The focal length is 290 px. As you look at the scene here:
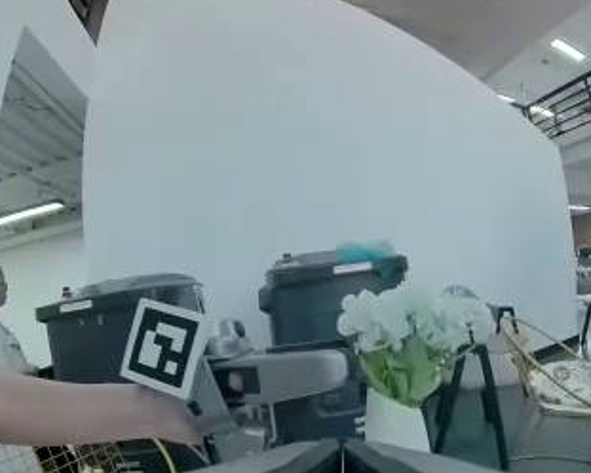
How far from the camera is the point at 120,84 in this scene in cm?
180.0

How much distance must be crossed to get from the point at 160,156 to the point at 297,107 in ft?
2.970

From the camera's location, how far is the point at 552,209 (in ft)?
6.919

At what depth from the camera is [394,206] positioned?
1.878m

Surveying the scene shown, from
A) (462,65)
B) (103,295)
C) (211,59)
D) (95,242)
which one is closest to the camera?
(103,295)

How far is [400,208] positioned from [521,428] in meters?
1.514

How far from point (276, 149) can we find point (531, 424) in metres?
2.128

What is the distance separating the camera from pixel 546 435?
808mm

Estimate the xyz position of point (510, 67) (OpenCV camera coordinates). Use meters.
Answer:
(4.254, -3.811, 4.830)

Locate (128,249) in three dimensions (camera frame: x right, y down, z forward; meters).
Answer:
(-1.005, 0.048, 1.660)

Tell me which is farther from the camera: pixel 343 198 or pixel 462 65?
pixel 462 65

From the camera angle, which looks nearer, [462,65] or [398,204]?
[398,204]

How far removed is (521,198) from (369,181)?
143.9 cm

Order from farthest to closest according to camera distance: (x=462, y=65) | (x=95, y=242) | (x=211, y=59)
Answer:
(x=462, y=65) > (x=211, y=59) > (x=95, y=242)

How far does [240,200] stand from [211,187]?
190 mm

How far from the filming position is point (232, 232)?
68.42 inches

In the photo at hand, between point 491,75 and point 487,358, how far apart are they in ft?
21.717

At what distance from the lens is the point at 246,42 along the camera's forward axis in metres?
1.927

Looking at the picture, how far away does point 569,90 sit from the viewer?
351.4cm

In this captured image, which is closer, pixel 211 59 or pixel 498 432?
pixel 498 432

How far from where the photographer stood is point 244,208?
1765 millimetres

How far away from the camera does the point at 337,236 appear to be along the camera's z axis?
1.804m

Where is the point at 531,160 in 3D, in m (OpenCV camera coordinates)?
(2.097, -0.806, 2.145)
